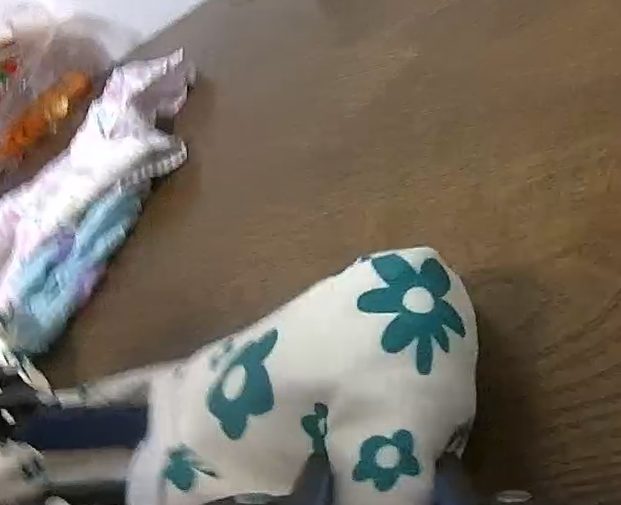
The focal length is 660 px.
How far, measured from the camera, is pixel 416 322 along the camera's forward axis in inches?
5.92

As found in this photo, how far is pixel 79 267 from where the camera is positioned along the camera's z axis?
1.406 feet

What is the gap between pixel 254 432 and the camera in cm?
15.4

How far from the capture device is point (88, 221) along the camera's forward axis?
442 millimetres

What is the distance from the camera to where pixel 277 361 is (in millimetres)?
157

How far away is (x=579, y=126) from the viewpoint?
273 mm

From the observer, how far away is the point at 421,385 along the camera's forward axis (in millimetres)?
142

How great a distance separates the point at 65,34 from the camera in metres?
0.953

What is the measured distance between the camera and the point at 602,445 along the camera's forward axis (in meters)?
0.180
